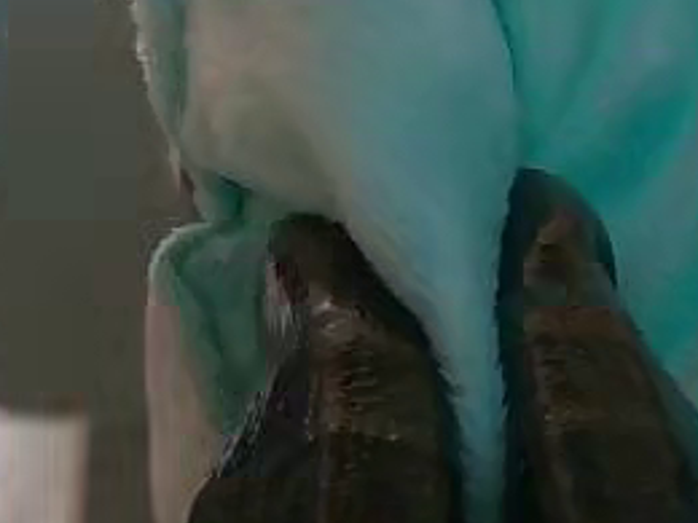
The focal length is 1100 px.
Question: Of the point at (146,17) and the point at (637,427), which has the smaller depth?
Options: the point at (146,17) | the point at (637,427)
Answer: the point at (637,427)

Question: Estimate the distance between the camera and the point at (446,253).
Options: 4 cm | 1 cm | 7 cm | 2 cm
Answer: 7 cm

Question: If you measured from the camera, would the point at (237,162) or the point at (465,422) be closer?
Options: the point at (237,162) | the point at (465,422)
Answer: the point at (465,422)

Question: How far back from the lens is the point at (350,291)?
Options: 7 cm | 2 cm | 15 cm | 4 cm
Answer: 7 cm

Question: i need the depth for the point at (519,277)
Options: 8 cm | 4 cm
Answer: 8 cm

Question: Please compute the straight-line distance between the point at (146,17) and the point at (350,291).
Options: 4 cm | 2 cm | 1 cm | 6 cm
Answer: 6 cm

Question: What distance is there between the point at (446,253) and the point at (237,162)? Round it.
Answer: 3 cm

